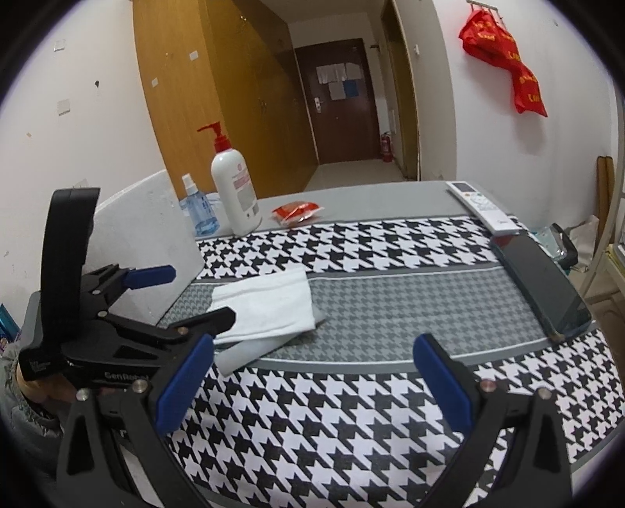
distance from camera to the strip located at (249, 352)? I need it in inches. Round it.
Roughly 8 inches
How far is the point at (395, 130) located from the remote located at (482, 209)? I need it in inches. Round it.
Roughly 118 inches
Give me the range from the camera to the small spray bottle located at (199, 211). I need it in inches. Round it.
Roughly 17 inches
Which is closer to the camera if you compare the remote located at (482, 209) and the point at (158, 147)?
The remote located at (482, 209)
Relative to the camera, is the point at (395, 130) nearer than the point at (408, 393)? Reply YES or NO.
NO
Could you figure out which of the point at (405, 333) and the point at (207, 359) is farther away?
The point at (405, 333)
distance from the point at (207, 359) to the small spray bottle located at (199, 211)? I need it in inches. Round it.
Roughly 16 inches
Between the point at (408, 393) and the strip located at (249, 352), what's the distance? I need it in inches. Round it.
Roughly 5 inches
